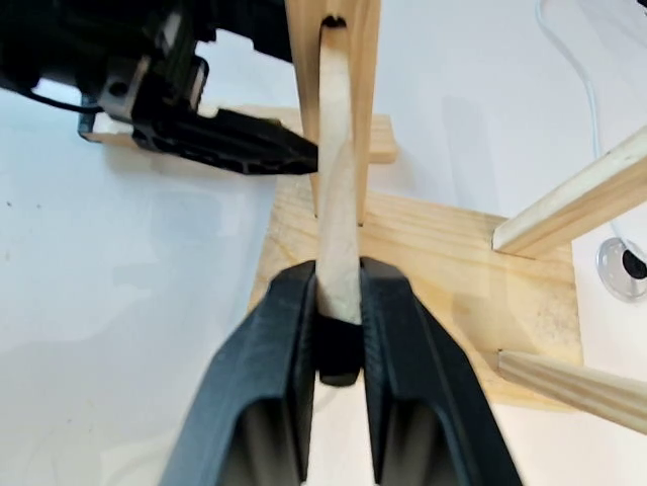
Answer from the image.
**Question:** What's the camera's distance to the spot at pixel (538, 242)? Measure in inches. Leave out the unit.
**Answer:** 8

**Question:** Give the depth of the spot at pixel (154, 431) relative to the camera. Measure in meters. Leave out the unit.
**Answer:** 0.20

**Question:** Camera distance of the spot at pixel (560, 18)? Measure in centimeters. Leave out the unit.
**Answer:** 35

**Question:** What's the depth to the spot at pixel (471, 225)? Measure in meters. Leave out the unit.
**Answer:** 0.24

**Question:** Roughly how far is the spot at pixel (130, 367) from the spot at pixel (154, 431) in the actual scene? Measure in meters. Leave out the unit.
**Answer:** 0.04

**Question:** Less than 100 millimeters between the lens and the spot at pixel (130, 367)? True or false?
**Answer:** false

